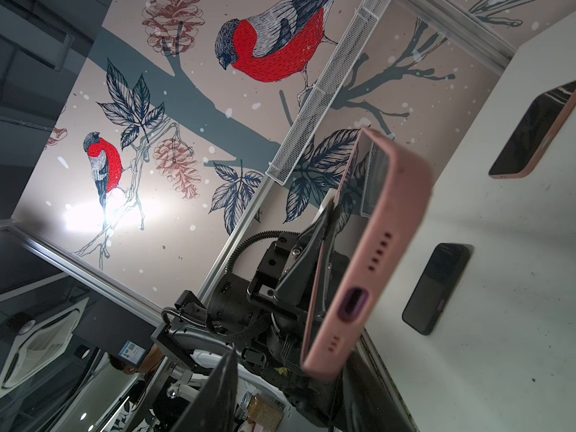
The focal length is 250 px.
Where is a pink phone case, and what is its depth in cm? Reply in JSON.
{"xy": [399, 210], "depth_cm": 6.0}
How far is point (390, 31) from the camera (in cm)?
64.8
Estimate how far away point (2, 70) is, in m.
2.077
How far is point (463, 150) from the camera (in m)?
0.573
